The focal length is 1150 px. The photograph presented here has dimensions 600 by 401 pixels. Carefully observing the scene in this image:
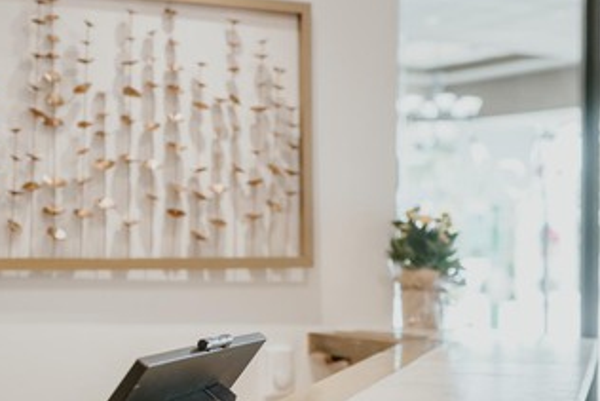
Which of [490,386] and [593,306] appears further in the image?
[593,306]

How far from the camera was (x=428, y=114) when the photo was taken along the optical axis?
5040mm

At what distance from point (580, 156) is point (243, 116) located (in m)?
2.13

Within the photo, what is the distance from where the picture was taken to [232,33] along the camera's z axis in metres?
3.64

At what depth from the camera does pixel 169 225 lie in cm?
351

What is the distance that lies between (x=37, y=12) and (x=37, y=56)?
0.12 metres

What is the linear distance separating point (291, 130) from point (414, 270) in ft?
2.02

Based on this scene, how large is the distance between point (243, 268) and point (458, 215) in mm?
1693

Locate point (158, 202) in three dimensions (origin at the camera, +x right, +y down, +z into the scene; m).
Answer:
(-0.43, 0.01, 3.50)

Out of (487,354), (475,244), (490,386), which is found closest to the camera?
(490,386)

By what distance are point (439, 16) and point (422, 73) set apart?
0.25m

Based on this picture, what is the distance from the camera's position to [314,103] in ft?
12.4

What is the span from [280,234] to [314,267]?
0.56ft

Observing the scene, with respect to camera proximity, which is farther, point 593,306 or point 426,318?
point 593,306

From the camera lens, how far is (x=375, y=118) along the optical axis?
389 centimetres

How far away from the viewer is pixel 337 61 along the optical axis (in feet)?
12.6

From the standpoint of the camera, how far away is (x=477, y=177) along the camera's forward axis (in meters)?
5.12

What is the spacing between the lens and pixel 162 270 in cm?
348

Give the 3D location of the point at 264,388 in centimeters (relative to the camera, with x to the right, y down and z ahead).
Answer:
(-11, 60, 362)

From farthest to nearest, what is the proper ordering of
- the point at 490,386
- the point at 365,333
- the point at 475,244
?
1. the point at 475,244
2. the point at 365,333
3. the point at 490,386

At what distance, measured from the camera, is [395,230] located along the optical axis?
3.91m

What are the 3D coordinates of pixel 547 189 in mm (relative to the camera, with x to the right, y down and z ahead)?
(1117, -49, 5191)
